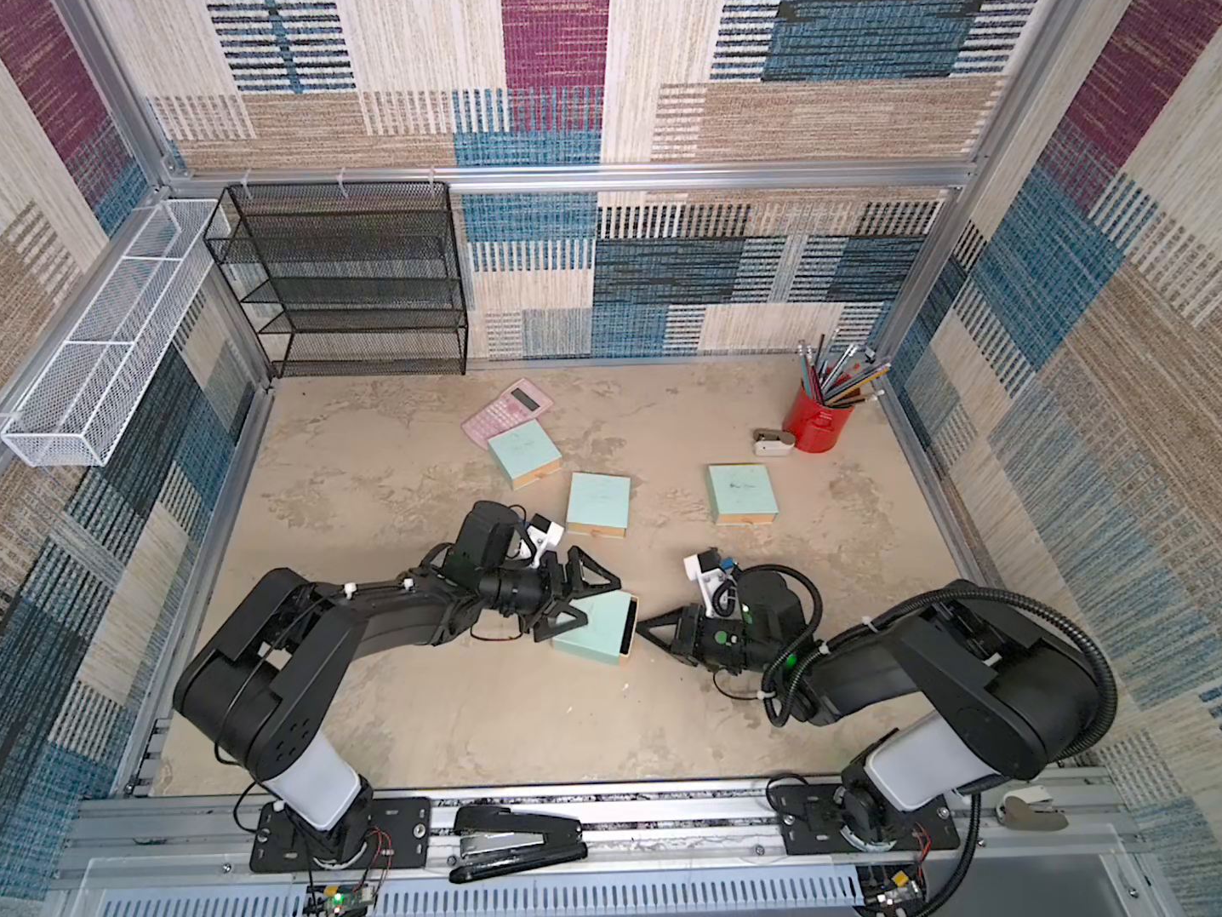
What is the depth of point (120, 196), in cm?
87.2
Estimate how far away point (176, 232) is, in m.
0.94
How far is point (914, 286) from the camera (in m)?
1.11
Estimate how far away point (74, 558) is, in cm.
77.1
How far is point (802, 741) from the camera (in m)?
0.81
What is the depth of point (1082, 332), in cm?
79.7
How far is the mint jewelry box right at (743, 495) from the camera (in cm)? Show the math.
Endpoints: (707, 495), (779, 495)
True size ~ 11.1 cm
Size in the image = 779 - 707 = 72 px
Focal length ~ 650 px
Distance from the camera = focal length * true size / size in the image = 650 * 11.1 / 72 = 100.2 cm
